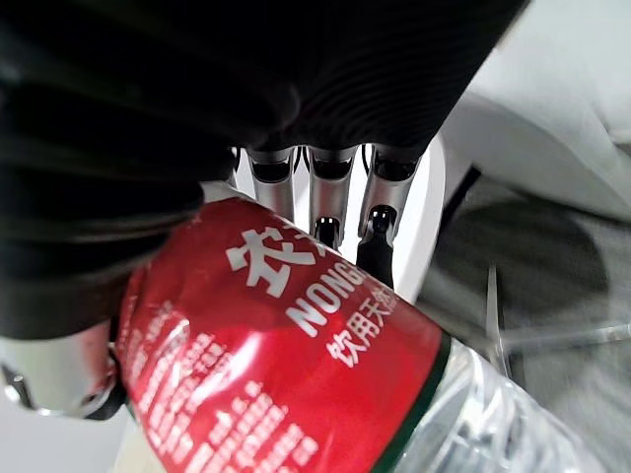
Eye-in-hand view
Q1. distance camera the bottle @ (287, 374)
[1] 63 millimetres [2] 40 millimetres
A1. 1

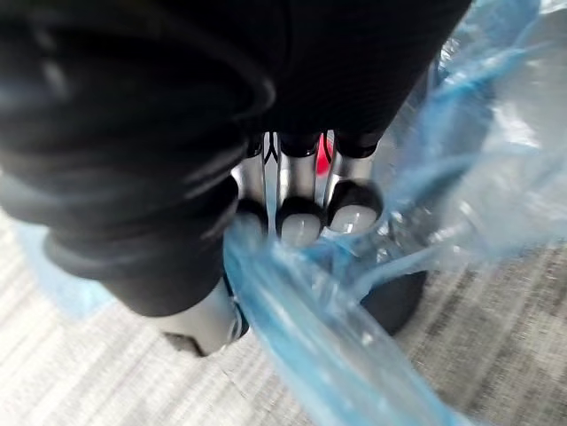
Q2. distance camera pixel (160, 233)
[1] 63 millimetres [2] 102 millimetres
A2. 1

